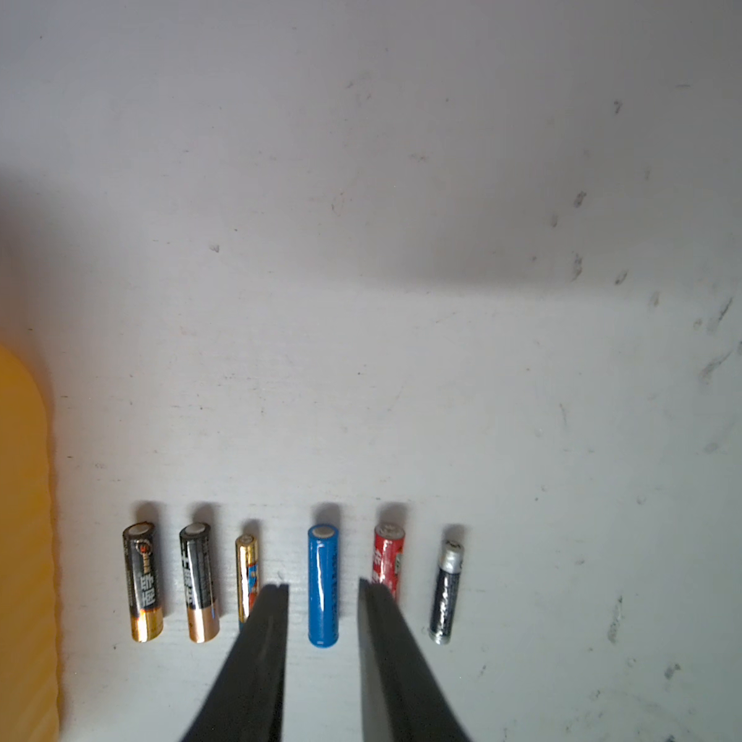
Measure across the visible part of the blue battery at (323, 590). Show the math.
Physical span ≈ 5.1 cm
Opposite edges: (323, 524), (323, 647)
Span in pixels = 647 − 524 = 123 px
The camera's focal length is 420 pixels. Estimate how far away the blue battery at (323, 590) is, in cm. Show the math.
Depth = focal length × physical span / span in pixels = 420 × 5.1 / 123 = 17.4 cm
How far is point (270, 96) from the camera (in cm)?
17.0
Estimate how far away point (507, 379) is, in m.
0.17
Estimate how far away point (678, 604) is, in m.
0.18
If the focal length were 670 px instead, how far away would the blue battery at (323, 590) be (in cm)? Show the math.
Depth = focal length × physical span / span in pixels = 670 × 5.1 / 123 = 27.8 cm
